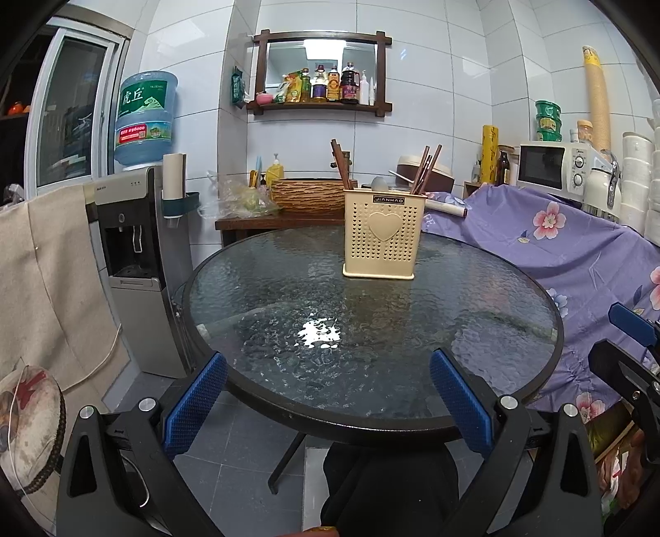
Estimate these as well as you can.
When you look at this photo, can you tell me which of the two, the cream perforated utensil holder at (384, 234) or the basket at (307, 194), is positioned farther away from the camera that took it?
The basket.
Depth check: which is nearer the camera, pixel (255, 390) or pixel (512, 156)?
Pixel (255, 390).
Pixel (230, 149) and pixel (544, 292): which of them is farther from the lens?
Pixel (230, 149).
